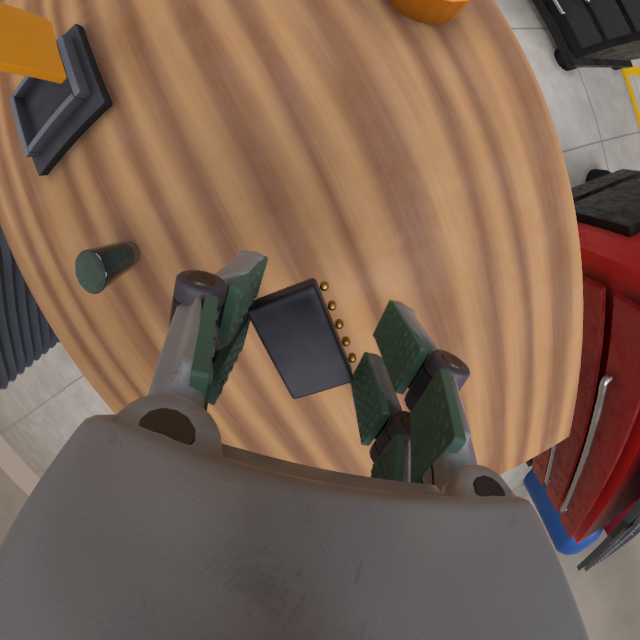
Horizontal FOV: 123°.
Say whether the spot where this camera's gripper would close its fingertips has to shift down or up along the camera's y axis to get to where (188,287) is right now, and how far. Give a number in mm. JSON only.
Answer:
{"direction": "up", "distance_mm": 18}

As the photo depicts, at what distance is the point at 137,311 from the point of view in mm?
260

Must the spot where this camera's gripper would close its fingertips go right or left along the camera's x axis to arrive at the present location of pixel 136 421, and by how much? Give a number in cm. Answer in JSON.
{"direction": "left", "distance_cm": 2.2}

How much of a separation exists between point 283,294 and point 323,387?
0.161 feet

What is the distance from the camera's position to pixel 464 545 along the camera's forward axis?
0.098 ft

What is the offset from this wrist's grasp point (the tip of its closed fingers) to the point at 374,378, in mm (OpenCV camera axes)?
(28, 17, 0)

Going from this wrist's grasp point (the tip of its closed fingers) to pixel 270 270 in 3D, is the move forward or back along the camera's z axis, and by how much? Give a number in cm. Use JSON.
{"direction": "forward", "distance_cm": 11.6}

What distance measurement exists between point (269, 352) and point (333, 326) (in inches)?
1.21

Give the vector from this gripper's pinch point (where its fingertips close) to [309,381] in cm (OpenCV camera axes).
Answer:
(-0.1, 2.0, 1.0)

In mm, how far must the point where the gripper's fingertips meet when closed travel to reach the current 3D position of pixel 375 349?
159

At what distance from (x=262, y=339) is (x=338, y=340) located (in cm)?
3.4

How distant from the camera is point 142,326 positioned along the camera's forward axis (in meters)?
0.267

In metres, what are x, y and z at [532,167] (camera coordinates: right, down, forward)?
(0.194, -0.139, 0.199)

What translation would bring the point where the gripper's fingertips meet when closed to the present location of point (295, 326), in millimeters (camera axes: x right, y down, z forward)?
(-7, -6, -3)

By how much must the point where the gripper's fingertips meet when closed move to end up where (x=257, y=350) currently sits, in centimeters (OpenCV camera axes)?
(-5.6, 2.0, 14.8)

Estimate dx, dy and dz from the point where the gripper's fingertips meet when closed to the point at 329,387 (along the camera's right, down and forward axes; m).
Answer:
(0.008, 0.023, 0.011)

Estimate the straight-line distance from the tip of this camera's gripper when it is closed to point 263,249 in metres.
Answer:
0.134

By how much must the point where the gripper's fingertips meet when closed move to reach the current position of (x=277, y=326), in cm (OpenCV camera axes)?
(-1.5, -0.6, -0.3)

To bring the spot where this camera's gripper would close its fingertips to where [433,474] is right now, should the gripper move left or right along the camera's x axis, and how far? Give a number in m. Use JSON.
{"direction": "right", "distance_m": 0.030}

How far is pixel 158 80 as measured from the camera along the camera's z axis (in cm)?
16.9
